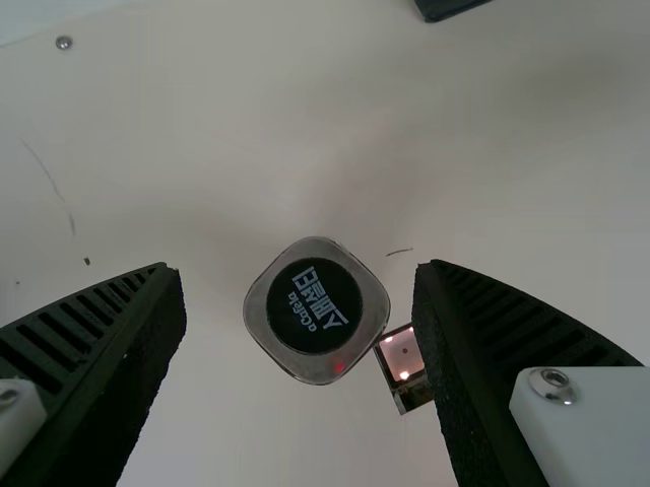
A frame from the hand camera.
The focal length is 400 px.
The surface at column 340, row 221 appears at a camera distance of 33.0 centimetres.
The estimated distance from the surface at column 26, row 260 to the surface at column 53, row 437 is 33.1 centimetres.
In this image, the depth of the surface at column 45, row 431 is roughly 6.4 centimetres.
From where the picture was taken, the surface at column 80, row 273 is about 32.2 centimetres away.
